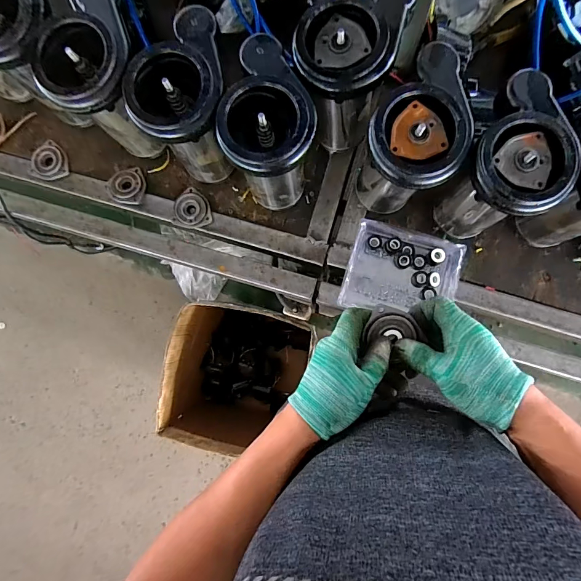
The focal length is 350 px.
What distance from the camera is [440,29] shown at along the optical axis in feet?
1.648

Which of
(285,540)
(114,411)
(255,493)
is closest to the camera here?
(285,540)

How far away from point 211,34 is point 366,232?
0.336m

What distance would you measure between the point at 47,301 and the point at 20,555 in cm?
97.5

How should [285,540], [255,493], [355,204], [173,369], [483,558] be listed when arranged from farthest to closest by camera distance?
1. [173,369]
2. [355,204]
3. [255,493]
4. [285,540]
5. [483,558]

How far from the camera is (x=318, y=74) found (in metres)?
0.432

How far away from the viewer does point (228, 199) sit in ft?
2.018

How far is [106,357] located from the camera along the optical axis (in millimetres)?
1410

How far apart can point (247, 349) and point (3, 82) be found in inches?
34.63

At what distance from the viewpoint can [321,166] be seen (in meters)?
0.611

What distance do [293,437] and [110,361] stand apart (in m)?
1.304

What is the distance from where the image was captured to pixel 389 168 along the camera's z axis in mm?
413

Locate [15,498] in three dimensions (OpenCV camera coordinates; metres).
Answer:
(-1.042, 0.795, 1.328)

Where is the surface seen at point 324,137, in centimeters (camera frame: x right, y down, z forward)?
(5.9, -25.7, 60.2)

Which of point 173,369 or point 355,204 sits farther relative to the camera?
point 173,369

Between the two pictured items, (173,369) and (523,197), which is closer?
(523,197)

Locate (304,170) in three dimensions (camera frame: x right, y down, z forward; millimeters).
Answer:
(25, -202, 605)

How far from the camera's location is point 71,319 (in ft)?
4.782

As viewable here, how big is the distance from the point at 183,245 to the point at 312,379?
0.373m

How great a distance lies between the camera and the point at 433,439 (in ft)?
1.057

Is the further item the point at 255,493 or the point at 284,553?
the point at 255,493

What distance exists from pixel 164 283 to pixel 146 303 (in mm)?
106

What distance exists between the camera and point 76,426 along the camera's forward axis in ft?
4.497
